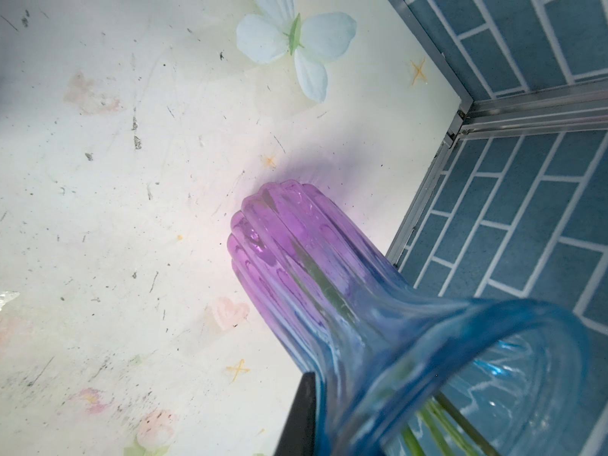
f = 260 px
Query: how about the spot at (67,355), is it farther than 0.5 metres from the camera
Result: No.
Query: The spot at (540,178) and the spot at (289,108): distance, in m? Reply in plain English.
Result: Roughly 0.295 metres in a straight line.
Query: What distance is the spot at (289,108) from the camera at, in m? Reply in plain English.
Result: It's about 0.246 metres away.
